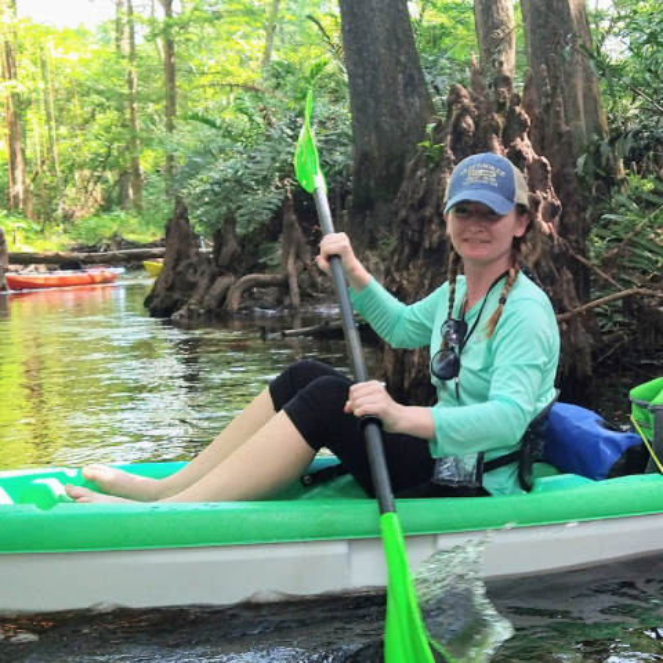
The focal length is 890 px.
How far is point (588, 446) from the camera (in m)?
2.564
